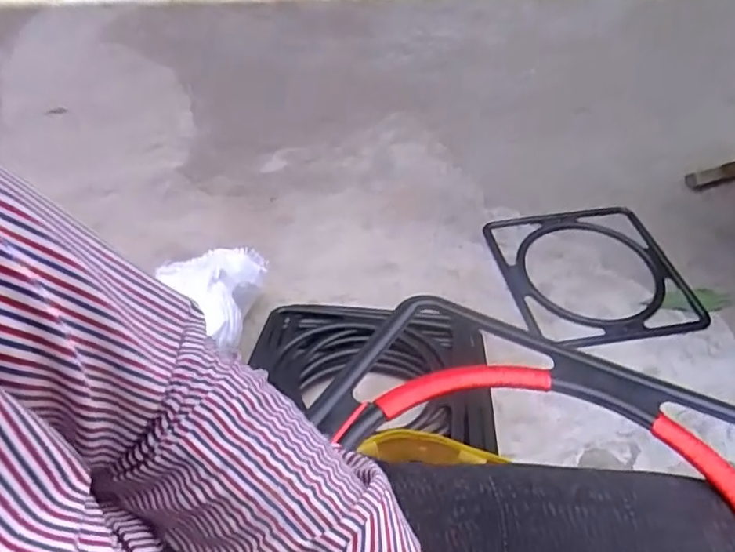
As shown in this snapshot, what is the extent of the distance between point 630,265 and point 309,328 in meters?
0.59

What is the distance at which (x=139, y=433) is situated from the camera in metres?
0.29

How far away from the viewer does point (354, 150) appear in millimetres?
1485

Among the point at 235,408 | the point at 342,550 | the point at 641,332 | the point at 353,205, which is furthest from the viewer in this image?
the point at 353,205

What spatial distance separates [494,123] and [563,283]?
56.2cm

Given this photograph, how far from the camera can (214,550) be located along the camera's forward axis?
0.936ft

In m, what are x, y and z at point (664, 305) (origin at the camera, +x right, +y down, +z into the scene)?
(0.513, 0.051, 1.050)

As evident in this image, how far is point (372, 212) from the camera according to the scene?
124.5 centimetres

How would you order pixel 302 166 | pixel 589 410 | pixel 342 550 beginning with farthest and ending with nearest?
pixel 302 166 → pixel 589 410 → pixel 342 550

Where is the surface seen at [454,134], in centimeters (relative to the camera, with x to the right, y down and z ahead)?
(20.6, -33.3, 143.2)

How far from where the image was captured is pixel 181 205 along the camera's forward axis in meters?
1.27

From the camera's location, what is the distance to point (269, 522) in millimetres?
278

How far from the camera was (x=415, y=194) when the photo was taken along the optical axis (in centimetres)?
123.9

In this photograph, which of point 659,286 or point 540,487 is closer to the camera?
point 540,487

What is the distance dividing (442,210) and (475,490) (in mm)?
916

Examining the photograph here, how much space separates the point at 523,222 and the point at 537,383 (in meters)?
0.82

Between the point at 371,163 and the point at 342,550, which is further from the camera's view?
the point at 371,163

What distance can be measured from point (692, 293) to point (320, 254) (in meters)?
0.68

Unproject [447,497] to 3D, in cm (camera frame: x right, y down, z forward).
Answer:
(4.5, 12.5, 34.3)

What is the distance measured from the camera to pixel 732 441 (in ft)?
2.81

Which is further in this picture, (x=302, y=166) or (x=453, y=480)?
(x=302, y=166)

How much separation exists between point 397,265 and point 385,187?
216mm

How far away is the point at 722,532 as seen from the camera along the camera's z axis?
0.33 metres
